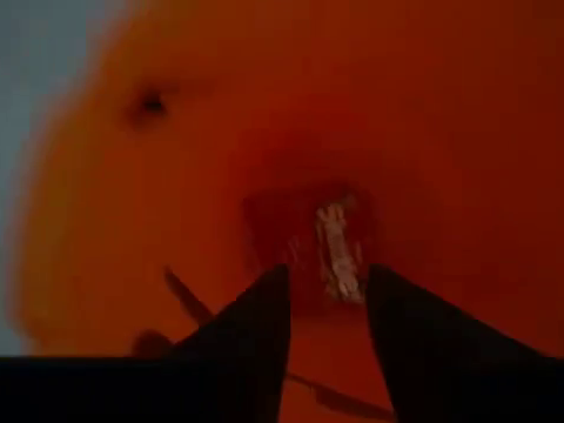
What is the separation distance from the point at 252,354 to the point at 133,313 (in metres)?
0.182

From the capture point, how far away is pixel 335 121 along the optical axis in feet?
0.680

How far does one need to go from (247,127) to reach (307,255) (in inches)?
3.07

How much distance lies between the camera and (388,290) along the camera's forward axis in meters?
0.085

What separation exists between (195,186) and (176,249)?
37 millimetres

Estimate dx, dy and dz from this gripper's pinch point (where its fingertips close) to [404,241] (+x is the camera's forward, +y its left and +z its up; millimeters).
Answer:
(97, -53, 3)

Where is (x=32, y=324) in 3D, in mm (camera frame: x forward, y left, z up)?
(219, 142, -65)

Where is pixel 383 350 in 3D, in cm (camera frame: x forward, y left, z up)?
(9.0, -2.4, -3.3)

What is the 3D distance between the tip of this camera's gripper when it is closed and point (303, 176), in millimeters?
107

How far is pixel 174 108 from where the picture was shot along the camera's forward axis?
0.215 meters

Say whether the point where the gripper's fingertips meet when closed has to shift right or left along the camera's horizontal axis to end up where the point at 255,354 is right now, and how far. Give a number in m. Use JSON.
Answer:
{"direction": "left", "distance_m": 0.018}

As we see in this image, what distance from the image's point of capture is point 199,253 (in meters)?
0.216

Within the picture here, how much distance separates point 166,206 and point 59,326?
0.301 ft

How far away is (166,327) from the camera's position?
0.715 ft

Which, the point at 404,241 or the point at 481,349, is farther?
the point at 404,241

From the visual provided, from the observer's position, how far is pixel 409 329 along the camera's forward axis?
2.90 inches

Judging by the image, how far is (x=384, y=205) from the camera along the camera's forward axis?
0.206 meters

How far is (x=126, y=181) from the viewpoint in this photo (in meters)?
0.217

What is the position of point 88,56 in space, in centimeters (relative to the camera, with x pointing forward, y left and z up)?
(21.3, 10.7, 8.5)

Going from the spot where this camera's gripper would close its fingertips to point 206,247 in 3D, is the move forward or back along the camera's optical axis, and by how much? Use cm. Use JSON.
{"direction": "forward", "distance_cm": 10.7}

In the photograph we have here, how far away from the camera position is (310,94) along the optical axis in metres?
0.208

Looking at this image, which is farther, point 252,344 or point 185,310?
point 185,310

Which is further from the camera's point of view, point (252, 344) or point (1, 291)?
point (1, 291)

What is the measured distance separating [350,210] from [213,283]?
0.087 m

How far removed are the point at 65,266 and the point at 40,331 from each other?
0.041 metres
